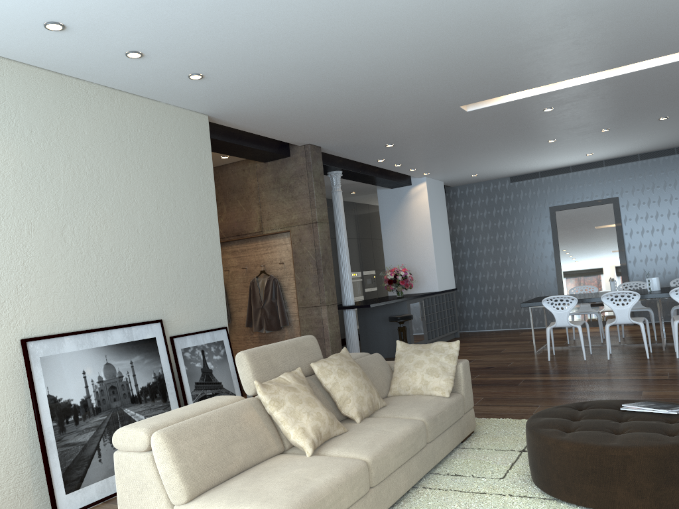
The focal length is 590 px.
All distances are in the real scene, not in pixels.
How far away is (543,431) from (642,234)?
27.8 ft

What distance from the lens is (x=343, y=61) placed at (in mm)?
4586

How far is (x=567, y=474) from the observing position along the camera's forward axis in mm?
3014

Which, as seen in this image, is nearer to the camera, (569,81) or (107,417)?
(107,417)

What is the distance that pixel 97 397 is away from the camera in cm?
410

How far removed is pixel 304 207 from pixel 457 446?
3.75 meters

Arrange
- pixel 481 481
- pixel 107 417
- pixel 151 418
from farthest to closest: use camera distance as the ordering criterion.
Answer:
pixel 107 417
pixel 481 481
pixel 151 418

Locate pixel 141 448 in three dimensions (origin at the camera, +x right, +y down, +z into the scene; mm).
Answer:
(-928, 910, 2758)

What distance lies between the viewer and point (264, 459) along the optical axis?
3114 millimetres

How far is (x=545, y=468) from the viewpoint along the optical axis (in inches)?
124

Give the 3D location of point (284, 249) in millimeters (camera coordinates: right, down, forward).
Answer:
(-703, -63, 7471)

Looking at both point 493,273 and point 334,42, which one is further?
point 493,273

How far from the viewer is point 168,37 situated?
3.85 m

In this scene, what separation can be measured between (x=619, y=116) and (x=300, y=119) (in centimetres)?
417

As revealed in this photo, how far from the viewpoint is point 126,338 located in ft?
14.6

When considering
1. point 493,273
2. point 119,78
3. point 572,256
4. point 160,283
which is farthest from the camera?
point 493,273

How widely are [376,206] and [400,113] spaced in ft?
25.0

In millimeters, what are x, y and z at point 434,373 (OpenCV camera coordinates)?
(702, 878, 4337)

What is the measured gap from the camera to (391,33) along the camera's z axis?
4158 mm

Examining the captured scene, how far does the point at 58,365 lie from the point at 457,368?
2.82 m

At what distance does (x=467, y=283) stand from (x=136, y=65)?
29.5 ft

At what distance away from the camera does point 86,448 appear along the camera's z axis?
392 cm
